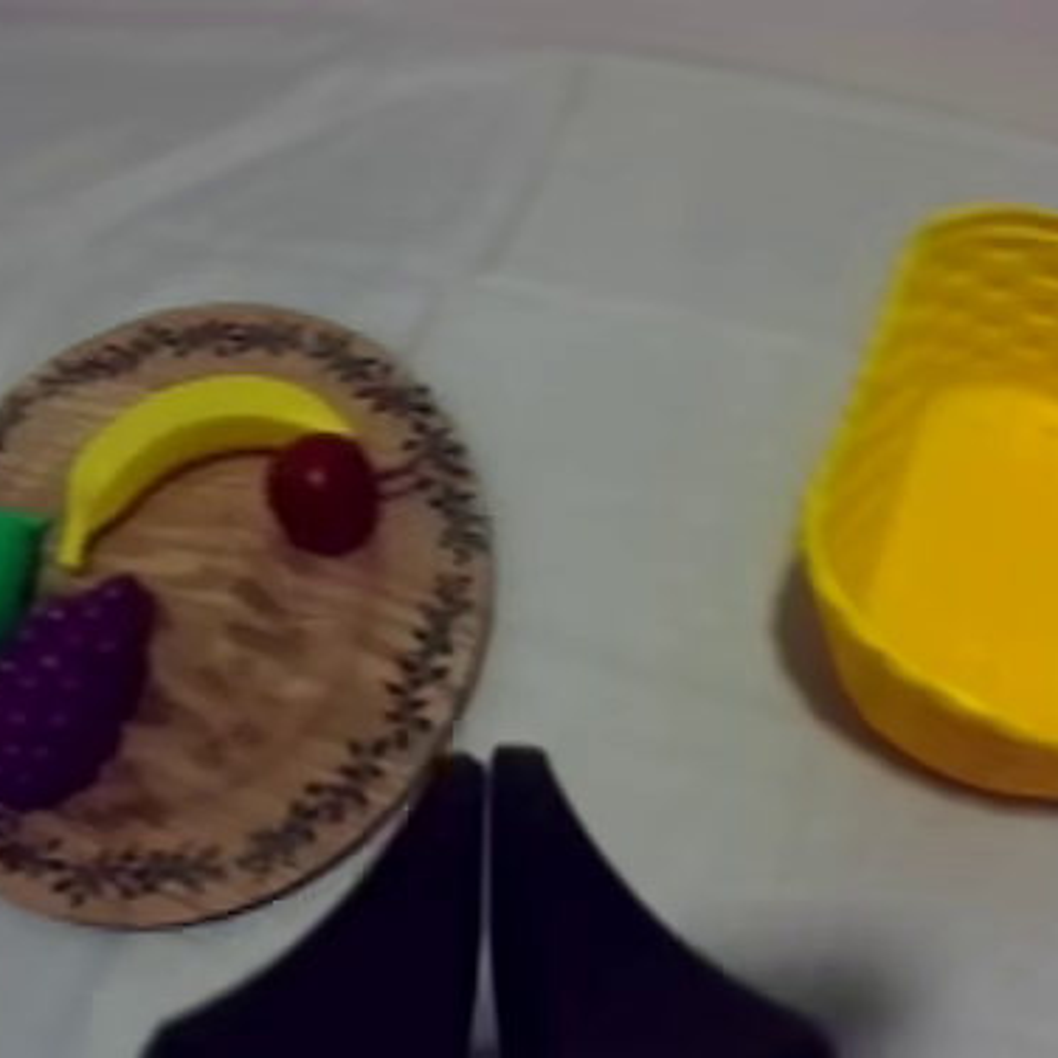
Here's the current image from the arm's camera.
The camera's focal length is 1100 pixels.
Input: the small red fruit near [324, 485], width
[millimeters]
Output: 46 mm
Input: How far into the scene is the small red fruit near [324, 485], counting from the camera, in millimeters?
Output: 444 mm
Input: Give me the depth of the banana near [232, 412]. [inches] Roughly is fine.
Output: 19 in
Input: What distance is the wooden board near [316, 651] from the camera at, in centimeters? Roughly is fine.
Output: 45 cm
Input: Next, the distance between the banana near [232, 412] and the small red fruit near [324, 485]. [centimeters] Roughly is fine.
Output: 7 cm
